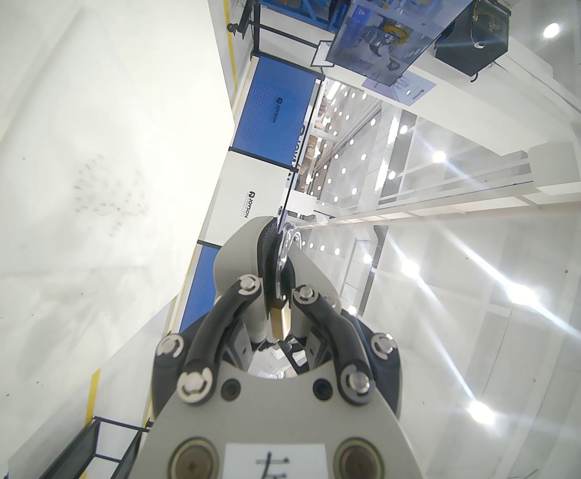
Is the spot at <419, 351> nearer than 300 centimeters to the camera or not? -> no
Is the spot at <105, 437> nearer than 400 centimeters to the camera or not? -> yes
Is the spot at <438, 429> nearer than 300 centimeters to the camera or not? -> no
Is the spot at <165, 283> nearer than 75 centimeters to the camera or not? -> yes
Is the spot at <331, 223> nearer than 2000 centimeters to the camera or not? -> yes
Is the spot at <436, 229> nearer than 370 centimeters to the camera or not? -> no
